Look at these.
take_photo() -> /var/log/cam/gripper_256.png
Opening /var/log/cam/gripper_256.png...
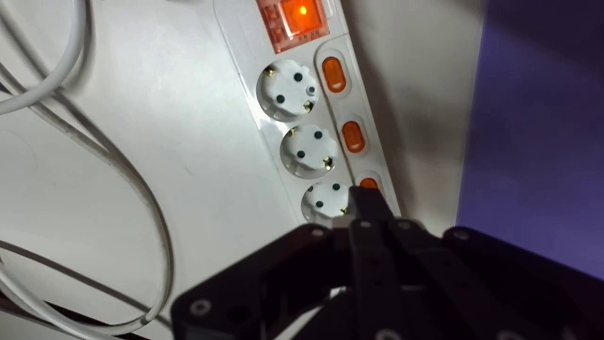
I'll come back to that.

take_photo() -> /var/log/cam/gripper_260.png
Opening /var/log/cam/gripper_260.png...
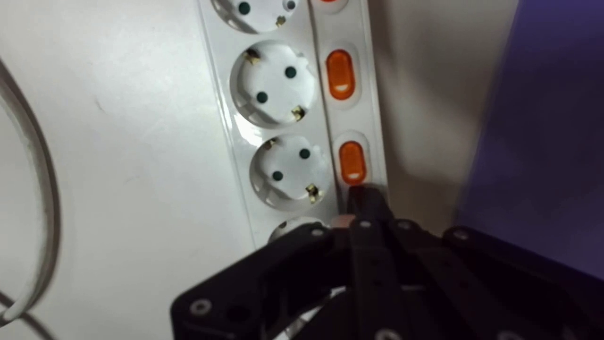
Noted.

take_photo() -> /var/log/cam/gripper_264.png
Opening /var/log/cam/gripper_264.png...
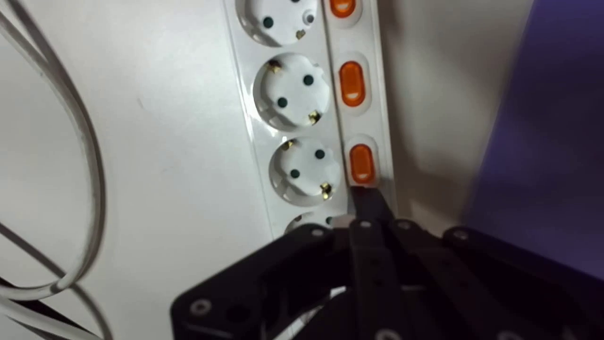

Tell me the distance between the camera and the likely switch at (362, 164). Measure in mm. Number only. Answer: 184
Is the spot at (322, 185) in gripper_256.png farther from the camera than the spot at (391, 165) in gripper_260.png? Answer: yes
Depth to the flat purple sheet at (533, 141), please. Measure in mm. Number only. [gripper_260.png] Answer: 201
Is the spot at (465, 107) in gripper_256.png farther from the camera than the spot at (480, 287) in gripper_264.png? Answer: yes
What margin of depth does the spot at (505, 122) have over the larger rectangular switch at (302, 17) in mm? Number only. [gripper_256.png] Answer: 52
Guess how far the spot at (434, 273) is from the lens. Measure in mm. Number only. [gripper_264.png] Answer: 93
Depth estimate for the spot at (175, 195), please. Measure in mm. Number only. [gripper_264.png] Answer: 241
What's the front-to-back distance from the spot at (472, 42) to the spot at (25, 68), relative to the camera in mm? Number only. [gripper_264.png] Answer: 30
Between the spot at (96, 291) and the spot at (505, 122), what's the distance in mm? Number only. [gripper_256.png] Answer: 386
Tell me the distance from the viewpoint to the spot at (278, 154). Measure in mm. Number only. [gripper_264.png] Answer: 194
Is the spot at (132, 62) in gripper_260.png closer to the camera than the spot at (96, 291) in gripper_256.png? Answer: yes
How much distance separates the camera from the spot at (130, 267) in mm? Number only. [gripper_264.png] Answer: 263
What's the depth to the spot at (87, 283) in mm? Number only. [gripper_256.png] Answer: 328
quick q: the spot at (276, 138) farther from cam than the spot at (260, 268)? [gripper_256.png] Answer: yes
